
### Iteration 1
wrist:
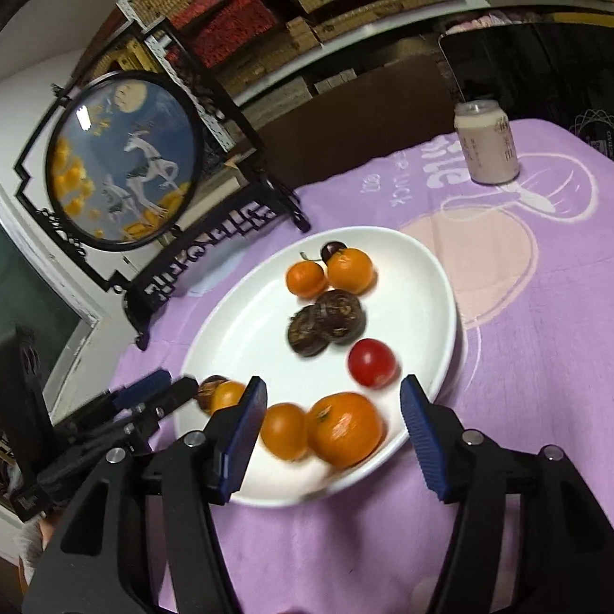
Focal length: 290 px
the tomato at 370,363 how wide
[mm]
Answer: 34

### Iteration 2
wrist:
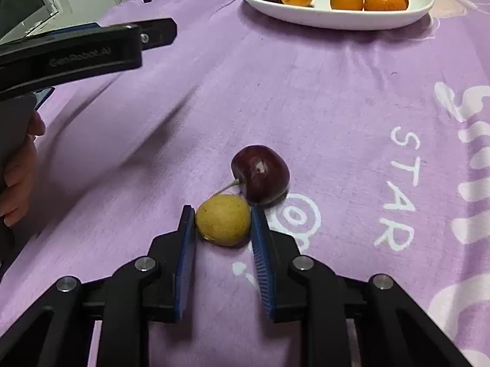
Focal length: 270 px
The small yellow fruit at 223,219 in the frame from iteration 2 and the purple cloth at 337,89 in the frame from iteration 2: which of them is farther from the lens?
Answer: purple cloth
